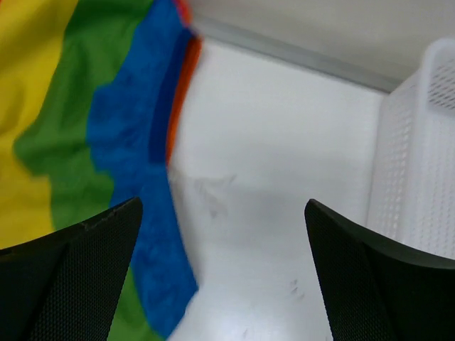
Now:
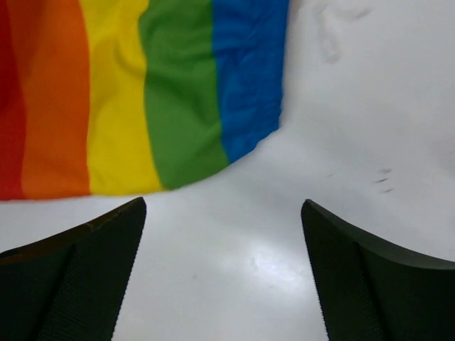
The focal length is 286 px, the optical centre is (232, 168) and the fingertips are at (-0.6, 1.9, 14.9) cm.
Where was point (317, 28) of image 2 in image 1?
[201, 198]
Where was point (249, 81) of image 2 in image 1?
[161, 272]
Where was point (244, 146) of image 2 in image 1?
[174, 320]
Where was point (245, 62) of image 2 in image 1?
[153, 257]
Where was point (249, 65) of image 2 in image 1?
[157, 259]
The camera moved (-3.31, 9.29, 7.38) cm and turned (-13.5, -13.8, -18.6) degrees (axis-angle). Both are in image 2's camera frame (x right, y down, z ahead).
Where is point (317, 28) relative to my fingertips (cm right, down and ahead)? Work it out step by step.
In image 1: (201, 198)
Lens distortion: small
Without the rotation = (201, 198) rotated by (13.5, 13.8, 18.6) degrees = (272, 131)
Shift in y = 131 - 28 = 103 px
Pixels from centre = 131 - 168 = -37 px
Depth = (focal length * move down - pixels from centre * move ahead) / shift = (286 * 9.29 - (-37) * 7.38) / 103 = (2656.94 - (-273.06)) / 103 = 2930 / 103 = 28.4 cm
Right of the camera ~ 8.6 cm
Down from the camera ~ -14.1 cm
Offset = (right, down, depth) - fingertips = (8.6, -14.1, 28.4) - (-0.6, 1.9, 14.9) = (9.2, -16.0, 13.5) cm
Between the fingers? no
